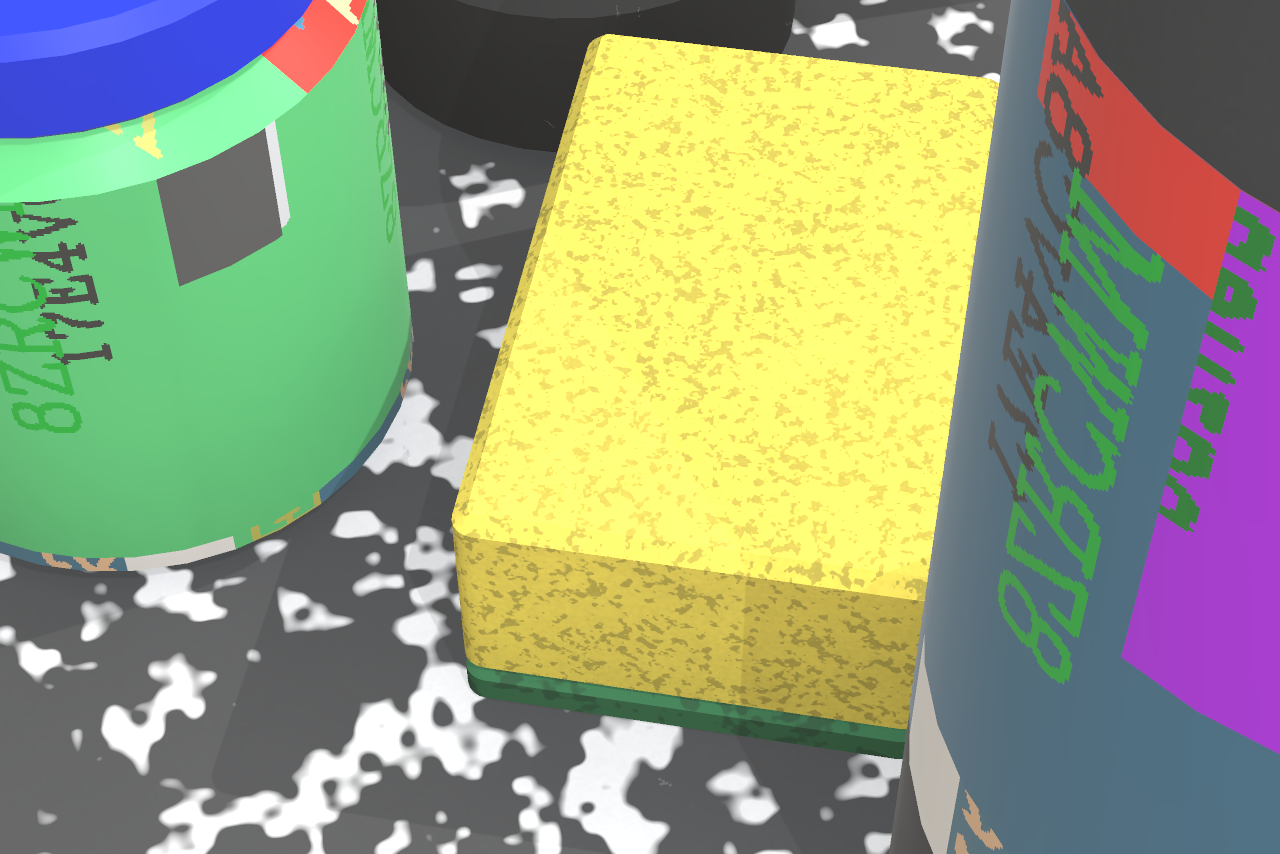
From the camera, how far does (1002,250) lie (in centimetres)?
20.0

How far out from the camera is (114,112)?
27.2 centimetres

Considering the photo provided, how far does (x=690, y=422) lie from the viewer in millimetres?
303

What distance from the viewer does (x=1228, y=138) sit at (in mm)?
160

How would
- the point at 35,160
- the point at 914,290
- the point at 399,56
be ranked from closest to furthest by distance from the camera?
the point at 35,160 < the point at 914,290 < the point at 399,56

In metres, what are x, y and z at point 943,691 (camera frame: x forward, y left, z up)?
(0.243, -0.030, -0.026)

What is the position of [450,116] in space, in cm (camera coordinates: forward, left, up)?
(38.4, 3.0, 4.9)

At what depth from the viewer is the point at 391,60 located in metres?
0.387

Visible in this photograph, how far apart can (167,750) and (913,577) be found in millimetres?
101

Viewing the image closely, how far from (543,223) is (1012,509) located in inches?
5.09

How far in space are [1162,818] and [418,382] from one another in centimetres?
16.9

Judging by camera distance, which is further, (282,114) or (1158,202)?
(282,114)

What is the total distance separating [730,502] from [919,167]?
0.209 ft

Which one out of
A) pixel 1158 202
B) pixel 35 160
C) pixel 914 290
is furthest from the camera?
pixel 914 290

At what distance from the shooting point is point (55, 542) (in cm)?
32.4

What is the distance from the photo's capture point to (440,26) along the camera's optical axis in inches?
14.59

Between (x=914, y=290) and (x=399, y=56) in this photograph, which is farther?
(x=399, y=56)

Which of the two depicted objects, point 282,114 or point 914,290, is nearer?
point 282,114

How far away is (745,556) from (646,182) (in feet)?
0.210

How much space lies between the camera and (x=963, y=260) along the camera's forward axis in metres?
0.321

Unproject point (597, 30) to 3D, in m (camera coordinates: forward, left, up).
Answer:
(0.364, 0.006, 0.059)

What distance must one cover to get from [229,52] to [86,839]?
4.03 inches

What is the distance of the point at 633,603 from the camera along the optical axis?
0.298 metres
